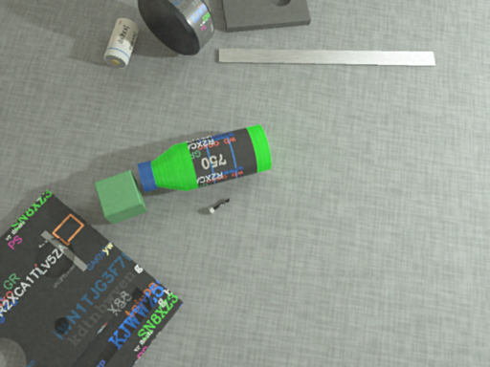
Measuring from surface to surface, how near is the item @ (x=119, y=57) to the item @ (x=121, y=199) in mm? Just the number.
135

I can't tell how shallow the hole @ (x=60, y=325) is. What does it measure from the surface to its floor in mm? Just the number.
7

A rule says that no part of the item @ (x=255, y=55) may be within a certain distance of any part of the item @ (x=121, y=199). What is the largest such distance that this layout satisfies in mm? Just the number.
170

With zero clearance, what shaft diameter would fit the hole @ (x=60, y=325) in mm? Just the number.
16

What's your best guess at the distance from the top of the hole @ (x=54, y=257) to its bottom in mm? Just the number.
5

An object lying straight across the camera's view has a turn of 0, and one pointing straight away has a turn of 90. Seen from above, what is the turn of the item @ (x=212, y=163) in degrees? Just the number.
16

